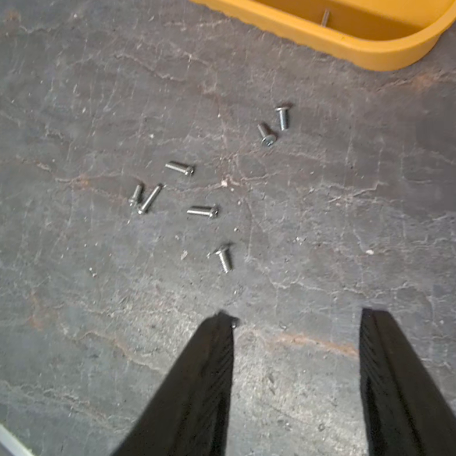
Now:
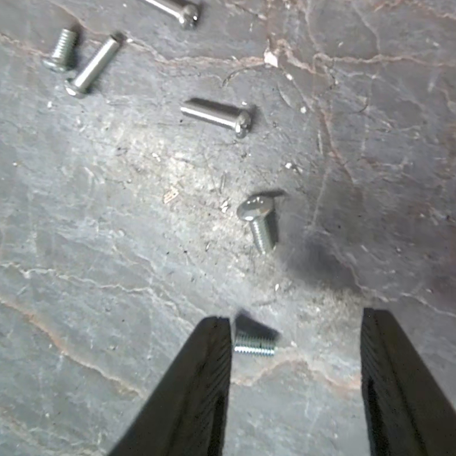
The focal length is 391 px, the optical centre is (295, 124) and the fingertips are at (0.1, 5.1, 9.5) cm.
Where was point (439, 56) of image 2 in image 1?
[290, 170]
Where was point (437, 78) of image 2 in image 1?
[290, 179]
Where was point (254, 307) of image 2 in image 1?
[225, 306]
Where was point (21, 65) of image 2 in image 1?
[116, 206]
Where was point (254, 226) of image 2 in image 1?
[221, 260]
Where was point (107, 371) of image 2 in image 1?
[152, 365]
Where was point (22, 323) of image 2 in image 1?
[108, 345]
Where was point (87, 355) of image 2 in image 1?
[142, 357]
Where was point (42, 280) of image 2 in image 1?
[120, 316]
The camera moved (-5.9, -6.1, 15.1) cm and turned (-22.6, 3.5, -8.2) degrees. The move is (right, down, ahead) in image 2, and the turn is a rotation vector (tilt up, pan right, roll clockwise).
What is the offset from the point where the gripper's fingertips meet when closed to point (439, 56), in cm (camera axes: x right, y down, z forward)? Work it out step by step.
In image 1: (290, 170)
Lens distortion: small
Without the rotation = (290, 170) rotated by (22.6, -3.5, 8.2) degrees = (270, 10)
Parallax in x = 270 − 439 = -169 px
Pixels from centre = 270 − 295 = -25 px
Depth = (focal length × move right − pixels from centre × move ahead) ÷ parallax = (391 × (-5.9) − (-25) × 15.1) ÷ (-169) = (-2306.9 − (-377.5)) ÷ (-169) = -1929.4 ÷ (-169) = 11.4 cm
Right of the camera ≈ 4.2 cm
Down from the camera ≈ -1.8 cm
From the fingertips = (right, down, depth) − fingertips = (4.2, -1.8, 11.4) − (0.1, 5.1, 9.5) = (4.1, -6.9, 1.9) cm
Is that point where the fingertips would close? no
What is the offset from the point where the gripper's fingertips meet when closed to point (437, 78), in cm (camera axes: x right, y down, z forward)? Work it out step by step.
In image 1: (290, 179)
Lens distortion: small
Without the rotation = (290, 179) rotated by (22.6, -3.5, 8.2) degrees = (269, 20)
Parallax in x = 269 − 437 = -168 px
Pixels from centre = 269 − 295 = -26 px
Depth = (focal length × move right − pixels from centre × move ahead) ÷ parallax = (391 × (-5.9) − (-26) × 15.1) ÷ (-168) = (-2306.9 − (-392.6)) ÷ (-168) = -1914.3 ÷ (-168) = 11.4 cm
Right of the camera = (x − centre x) × depth ÷ focal length = (437 − 295) × 11.4 ÷ 391 = 4.1 cm
Down from the camera = (y − centre y) × depth ÷ focal length = (78 − 124) × 11.4 ÷ 391 = -1.3 cm
From the fingertips = (right, down, depth) − fingertips = (4.1, -1.3, 11.4) − (0.1, 5.1, 9.5) = (4.0, -6.4, 1.9) cm
Is that point where the fingertips would close? no
